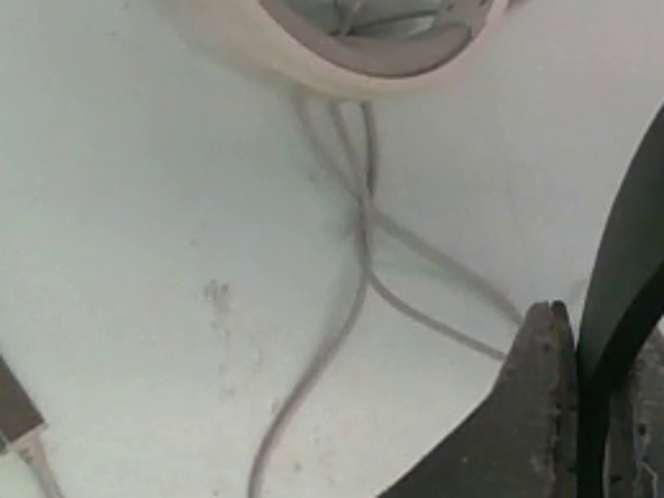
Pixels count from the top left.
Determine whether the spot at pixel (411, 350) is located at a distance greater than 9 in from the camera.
yes
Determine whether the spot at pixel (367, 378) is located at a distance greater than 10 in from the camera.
yes
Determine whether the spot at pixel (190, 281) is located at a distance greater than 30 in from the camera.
no
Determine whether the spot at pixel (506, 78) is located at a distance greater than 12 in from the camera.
yes
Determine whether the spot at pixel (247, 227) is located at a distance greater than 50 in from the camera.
no
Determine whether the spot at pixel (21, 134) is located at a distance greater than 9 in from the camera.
yes
